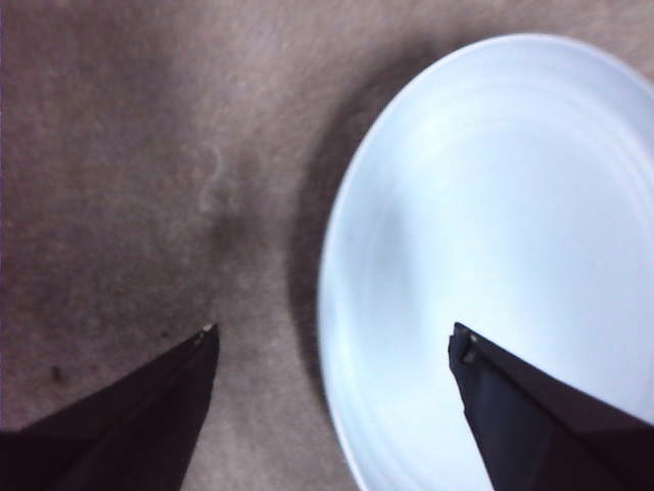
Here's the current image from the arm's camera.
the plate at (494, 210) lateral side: right
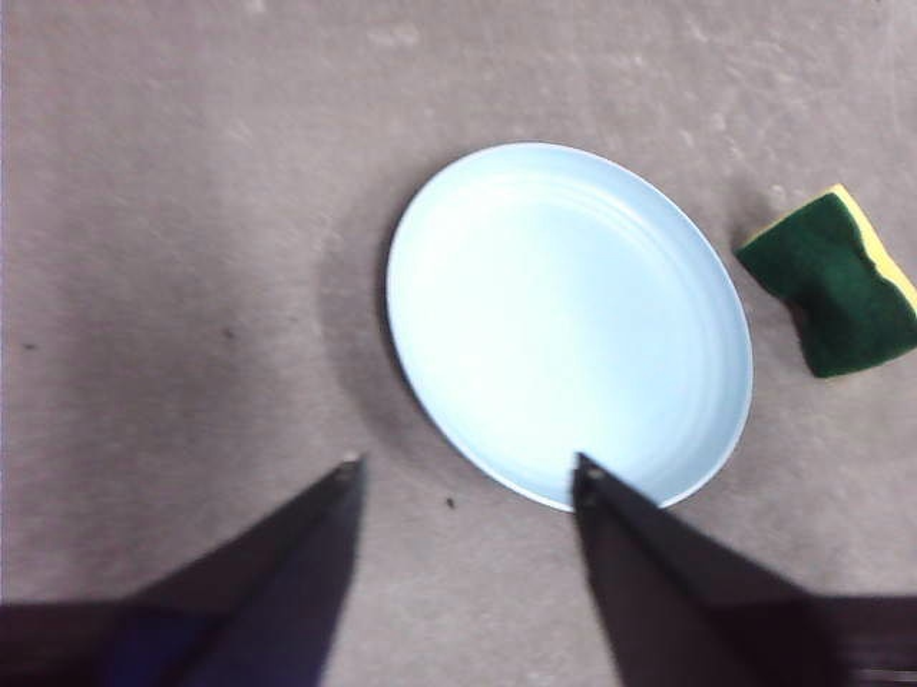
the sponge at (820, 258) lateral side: right
